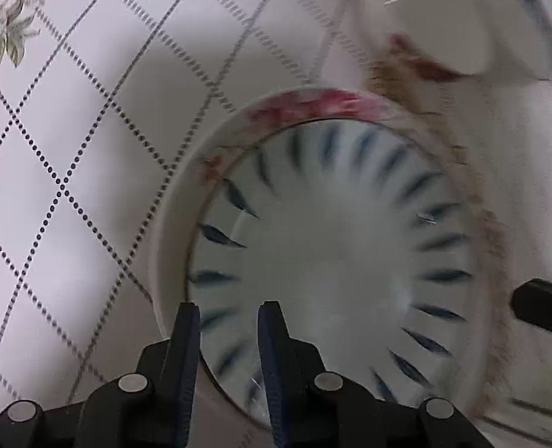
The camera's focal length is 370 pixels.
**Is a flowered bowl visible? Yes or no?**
Yes

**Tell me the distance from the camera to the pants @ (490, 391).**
Not found

